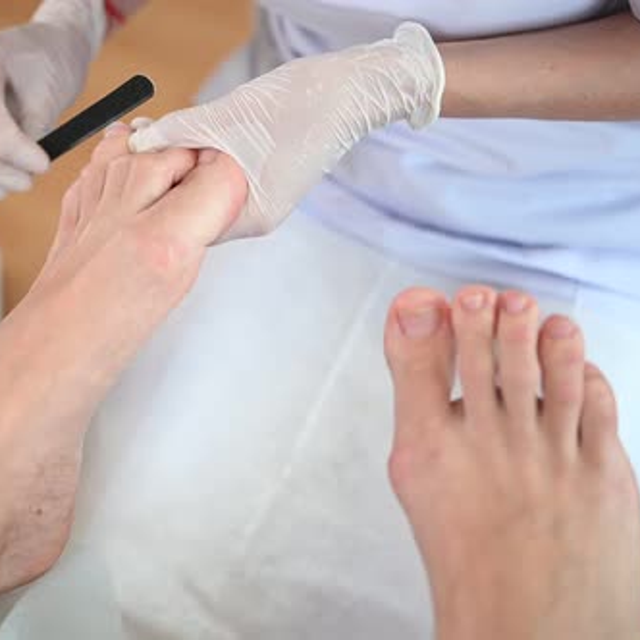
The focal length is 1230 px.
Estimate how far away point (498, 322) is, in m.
0.841
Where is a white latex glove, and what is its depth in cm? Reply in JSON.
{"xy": [307, 120], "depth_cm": 74.4}
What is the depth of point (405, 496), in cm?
80.8
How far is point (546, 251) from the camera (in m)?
0.830
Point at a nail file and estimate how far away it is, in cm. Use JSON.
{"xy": [87, 124], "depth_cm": 77.1}
